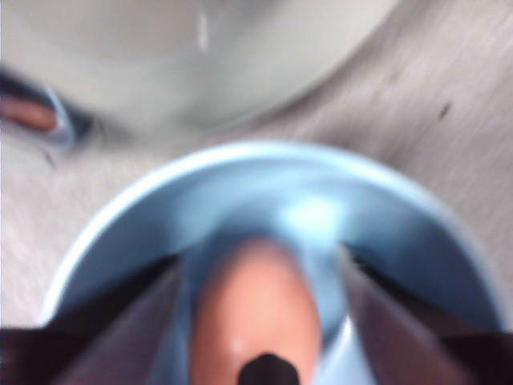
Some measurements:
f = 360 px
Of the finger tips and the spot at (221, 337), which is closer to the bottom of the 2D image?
The spot at (221, 337)
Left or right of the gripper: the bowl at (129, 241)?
Left
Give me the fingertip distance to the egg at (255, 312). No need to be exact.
About 3 centimetres
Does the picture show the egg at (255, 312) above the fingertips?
No
